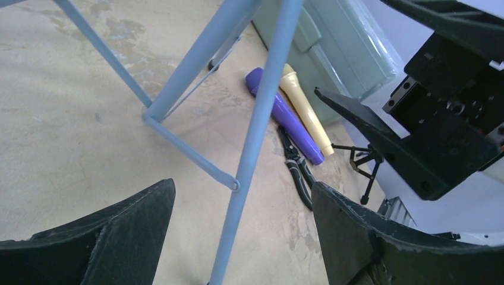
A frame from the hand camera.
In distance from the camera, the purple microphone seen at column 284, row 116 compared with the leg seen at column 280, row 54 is farther.
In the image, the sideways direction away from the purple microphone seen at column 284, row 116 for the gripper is left.
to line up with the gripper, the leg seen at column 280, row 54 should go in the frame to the left.
